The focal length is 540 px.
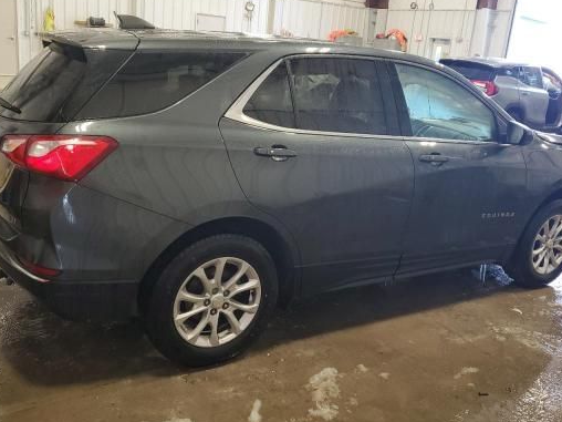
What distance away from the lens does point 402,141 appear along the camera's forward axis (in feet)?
9.88

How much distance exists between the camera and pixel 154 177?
228cm

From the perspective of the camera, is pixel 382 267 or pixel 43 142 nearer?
pixel 43 142

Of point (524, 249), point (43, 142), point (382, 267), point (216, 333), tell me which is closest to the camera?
point (43, 142)

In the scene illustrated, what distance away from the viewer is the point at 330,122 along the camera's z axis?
9.15 ft

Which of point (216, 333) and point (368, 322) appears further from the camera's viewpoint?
point (368, 322)

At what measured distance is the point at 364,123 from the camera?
9.56 feet

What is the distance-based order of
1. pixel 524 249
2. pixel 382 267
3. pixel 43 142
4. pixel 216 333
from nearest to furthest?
pixel 43 142 → pixel 216 333 → pixel 382 267 → pixel 524 249

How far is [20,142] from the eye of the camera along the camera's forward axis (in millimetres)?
2217

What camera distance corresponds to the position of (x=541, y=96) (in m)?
10.1

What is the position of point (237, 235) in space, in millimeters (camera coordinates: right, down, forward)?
(-207, 115, 2553)

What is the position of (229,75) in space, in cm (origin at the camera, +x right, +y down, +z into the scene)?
(-24, -63, 250)

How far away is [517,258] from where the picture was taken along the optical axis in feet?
12.8

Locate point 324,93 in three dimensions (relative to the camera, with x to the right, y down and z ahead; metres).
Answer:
(0.23, -0.62, 2.81)

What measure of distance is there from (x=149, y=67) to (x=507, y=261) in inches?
113

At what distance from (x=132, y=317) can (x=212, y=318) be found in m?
0.38

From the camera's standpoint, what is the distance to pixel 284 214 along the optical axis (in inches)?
103

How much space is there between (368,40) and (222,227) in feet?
61.3

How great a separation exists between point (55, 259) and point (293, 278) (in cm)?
117

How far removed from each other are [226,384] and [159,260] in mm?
682

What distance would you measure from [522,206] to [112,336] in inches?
109

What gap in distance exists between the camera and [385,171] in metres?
2.92

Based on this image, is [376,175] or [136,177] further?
[376,175]
